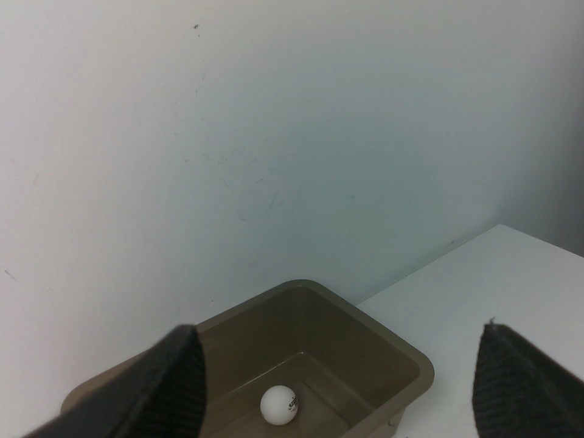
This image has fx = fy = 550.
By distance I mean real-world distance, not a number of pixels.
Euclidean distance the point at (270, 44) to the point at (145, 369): 19.3 inches.
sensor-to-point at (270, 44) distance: 21.4 inches.
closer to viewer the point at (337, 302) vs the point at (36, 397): The point at (36, 397).
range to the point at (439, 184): 31.5 inches.
